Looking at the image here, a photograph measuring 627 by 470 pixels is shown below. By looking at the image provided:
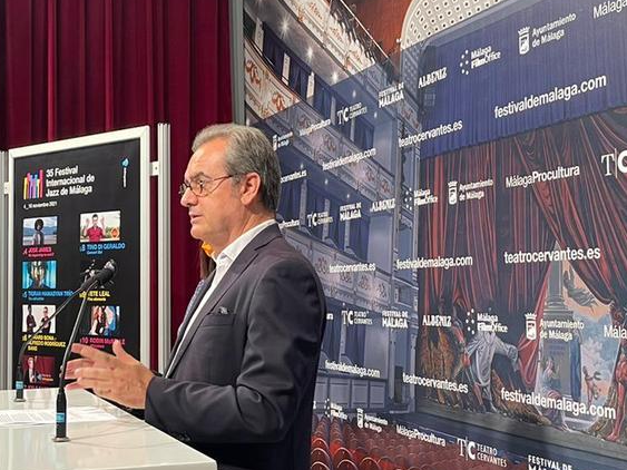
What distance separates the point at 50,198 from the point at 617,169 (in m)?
2.05

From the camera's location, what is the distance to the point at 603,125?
7.12ft

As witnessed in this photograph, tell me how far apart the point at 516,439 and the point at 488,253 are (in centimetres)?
53

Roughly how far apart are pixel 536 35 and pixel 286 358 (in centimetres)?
131

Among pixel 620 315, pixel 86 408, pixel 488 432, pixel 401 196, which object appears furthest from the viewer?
pixel 401 196

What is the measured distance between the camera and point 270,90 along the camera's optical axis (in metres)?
4.02

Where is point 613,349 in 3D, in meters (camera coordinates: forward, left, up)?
(2.12, -0.71, -0.28)

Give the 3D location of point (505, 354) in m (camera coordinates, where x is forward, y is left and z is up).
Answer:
(2.46, -0.54, -0.34)

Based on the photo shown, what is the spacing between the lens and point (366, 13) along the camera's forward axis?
3203 millimetres

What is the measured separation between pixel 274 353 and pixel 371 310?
1.63m

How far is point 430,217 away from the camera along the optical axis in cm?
281

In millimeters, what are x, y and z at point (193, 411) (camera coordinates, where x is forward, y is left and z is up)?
(1503, 222, -325)

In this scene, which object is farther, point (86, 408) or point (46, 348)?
point (46, 348)

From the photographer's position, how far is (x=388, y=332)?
9.99 feet

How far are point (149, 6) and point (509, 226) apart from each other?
2.45 metres

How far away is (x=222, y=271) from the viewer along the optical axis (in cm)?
181

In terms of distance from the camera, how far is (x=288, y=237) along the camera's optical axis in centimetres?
386

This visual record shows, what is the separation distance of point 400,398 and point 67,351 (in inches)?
67.8

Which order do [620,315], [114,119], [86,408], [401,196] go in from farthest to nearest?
[114,119]
[401,196]
[620,315]
[86,408]

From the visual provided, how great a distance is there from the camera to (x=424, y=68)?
9.32 feet

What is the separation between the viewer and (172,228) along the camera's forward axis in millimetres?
4100

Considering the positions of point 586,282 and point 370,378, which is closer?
point 586,282

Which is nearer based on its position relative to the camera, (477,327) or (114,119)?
(477,327)
